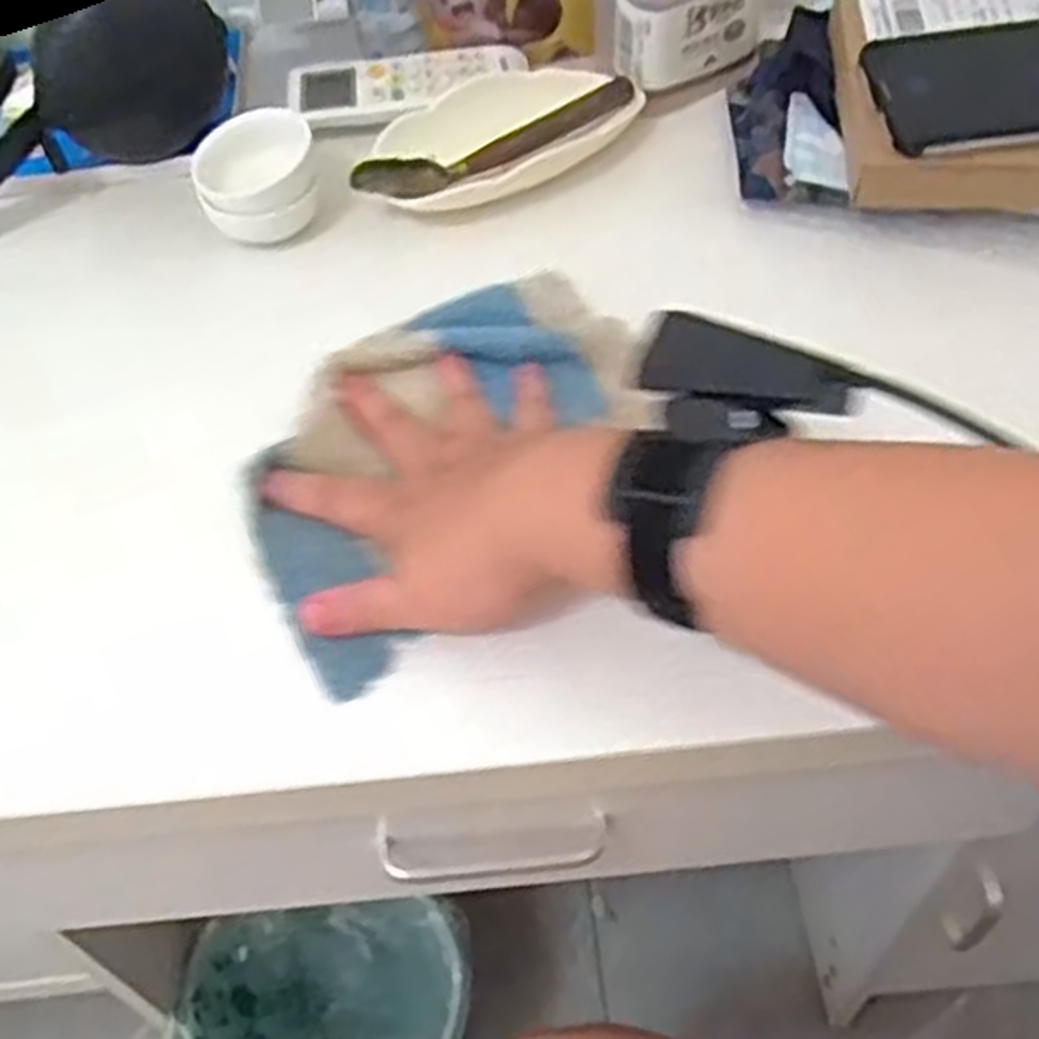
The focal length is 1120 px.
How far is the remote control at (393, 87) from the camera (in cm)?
61.0
